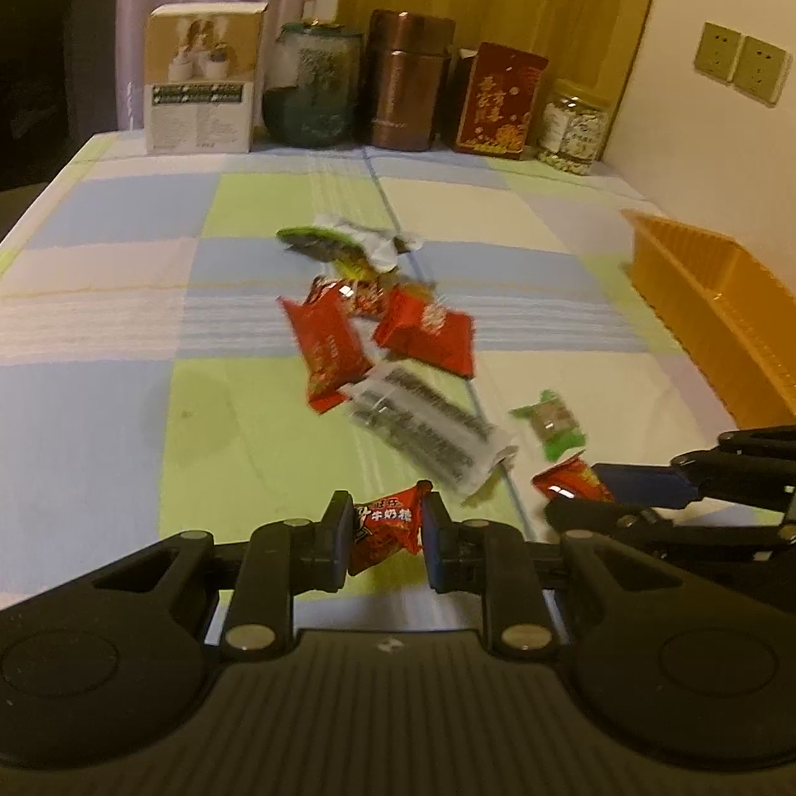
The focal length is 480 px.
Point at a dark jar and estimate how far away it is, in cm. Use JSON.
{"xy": [313, 89], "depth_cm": 48.1}
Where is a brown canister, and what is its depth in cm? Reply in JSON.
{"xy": [408, 83], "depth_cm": 50.8}
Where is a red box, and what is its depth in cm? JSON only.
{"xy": [500, 102], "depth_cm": 54.8}
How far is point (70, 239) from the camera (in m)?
0.33
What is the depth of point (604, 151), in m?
0.73
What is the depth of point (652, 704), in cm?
4.1
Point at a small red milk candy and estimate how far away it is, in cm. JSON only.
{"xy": [386, 525], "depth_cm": 14.5}
